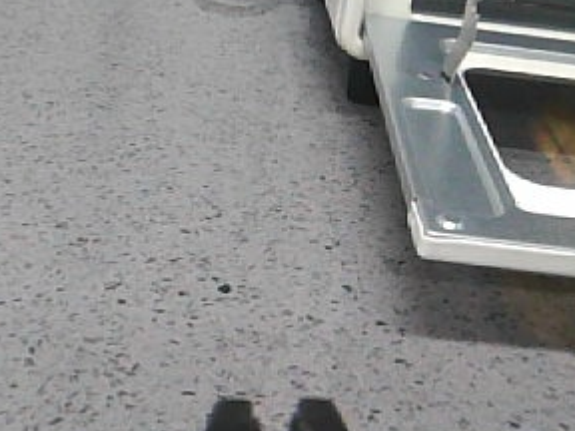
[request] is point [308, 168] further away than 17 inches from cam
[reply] Nope
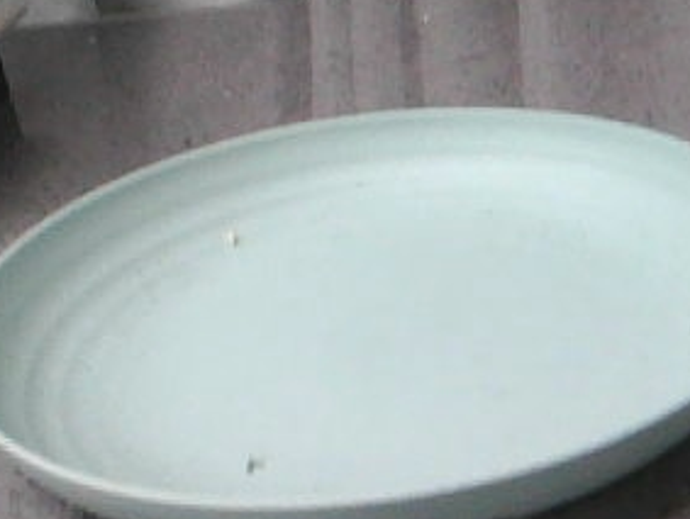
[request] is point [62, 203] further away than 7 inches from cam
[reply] Yep
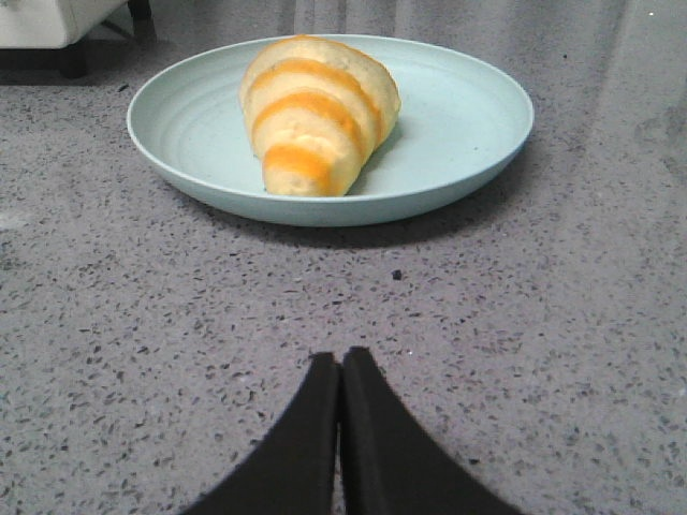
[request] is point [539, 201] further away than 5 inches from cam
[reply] Yep
